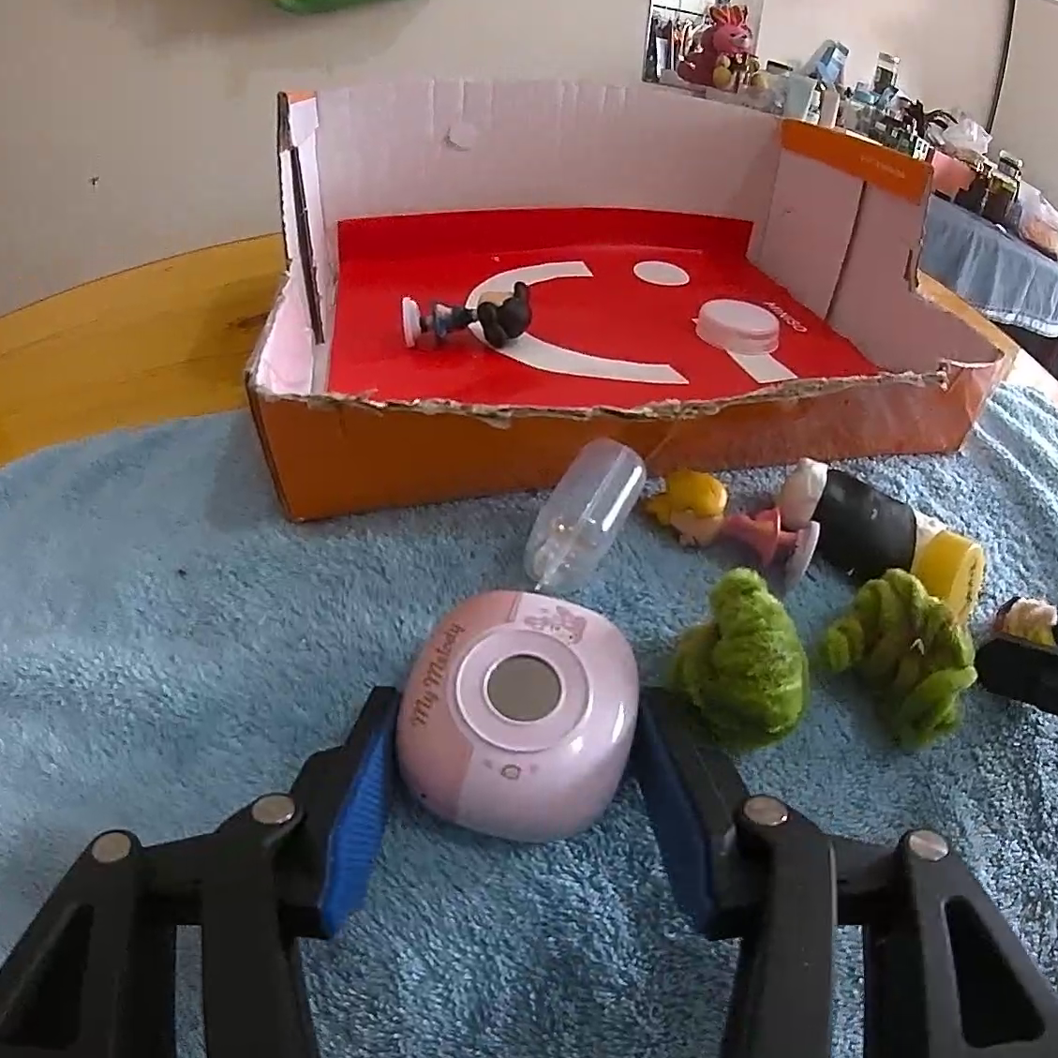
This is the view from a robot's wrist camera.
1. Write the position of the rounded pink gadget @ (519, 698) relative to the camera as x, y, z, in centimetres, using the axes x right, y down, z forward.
(0.0, 2.7, 10.4)
